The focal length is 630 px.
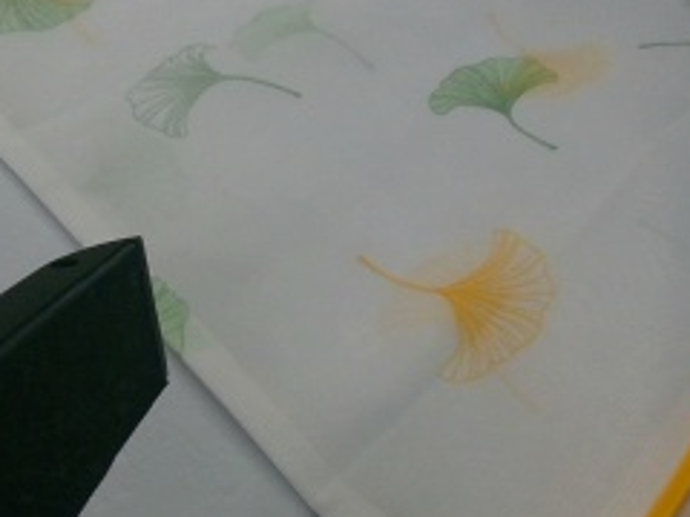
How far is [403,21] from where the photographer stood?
277mm

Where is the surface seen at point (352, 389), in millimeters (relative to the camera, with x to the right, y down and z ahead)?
(2, 37, 177)

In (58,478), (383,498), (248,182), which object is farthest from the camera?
(248,182)

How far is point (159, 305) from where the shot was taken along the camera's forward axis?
194 millimetres

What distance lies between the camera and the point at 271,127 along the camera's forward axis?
23.9cm

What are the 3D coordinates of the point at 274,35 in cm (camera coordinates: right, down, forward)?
(-2.9, -9.3, 27.0)

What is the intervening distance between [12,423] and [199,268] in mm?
135

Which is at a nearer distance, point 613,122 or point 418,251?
point 418,251

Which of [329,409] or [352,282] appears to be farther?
[352,282]

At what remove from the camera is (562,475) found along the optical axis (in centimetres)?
16.2

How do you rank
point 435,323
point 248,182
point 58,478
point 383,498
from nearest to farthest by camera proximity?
point 58,478 < point 383,498 < point 435,323 < point 248,182

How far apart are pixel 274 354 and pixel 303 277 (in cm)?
2.8

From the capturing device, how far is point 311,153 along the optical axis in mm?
231

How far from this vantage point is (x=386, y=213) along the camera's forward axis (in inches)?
8.43

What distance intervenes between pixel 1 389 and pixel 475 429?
0.129 meters

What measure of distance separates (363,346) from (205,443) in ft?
0.167

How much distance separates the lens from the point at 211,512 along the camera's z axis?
159mm

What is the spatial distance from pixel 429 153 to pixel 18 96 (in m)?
0.154

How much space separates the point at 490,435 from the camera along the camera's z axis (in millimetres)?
168

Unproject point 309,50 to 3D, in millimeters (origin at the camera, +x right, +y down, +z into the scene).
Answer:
(-14, -86, 265)

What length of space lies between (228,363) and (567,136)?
0.499ft

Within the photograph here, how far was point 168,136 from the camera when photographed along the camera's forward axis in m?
0.236

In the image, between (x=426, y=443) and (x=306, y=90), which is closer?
(x=426, y=443)
